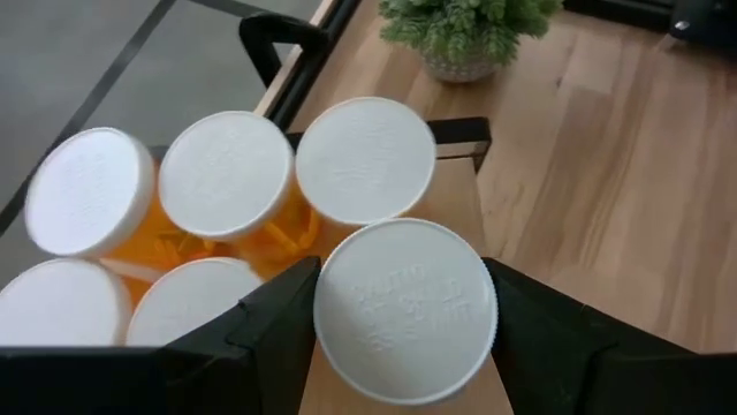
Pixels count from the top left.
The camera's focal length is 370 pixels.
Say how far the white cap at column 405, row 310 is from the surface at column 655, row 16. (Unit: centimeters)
41.1 centimetres
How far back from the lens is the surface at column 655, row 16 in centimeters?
34.1 centimetres
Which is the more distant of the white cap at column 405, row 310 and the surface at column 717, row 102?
the surface at column 717, row 102
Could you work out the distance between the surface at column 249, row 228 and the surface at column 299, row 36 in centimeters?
29.6 centimetres
